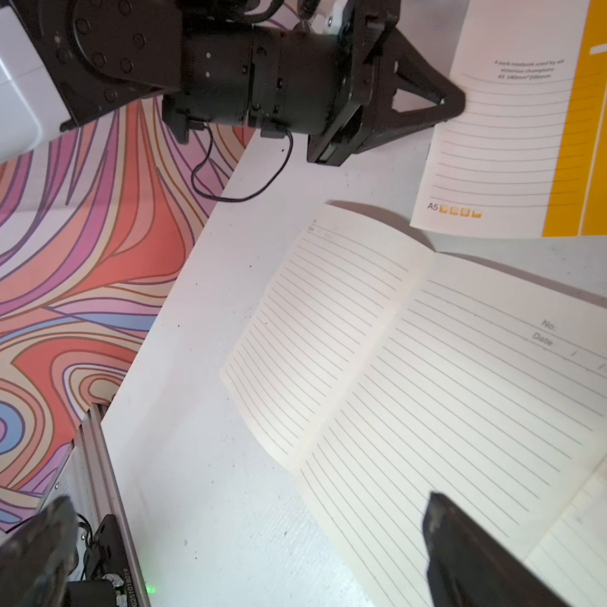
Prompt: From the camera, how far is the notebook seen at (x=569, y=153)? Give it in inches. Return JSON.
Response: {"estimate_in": 9}

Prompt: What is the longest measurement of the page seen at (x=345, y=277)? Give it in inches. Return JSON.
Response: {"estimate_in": 9}

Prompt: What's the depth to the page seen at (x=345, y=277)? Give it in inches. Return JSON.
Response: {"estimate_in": 13}

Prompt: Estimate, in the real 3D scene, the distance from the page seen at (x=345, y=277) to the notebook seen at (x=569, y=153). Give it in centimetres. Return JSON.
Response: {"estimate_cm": 17}

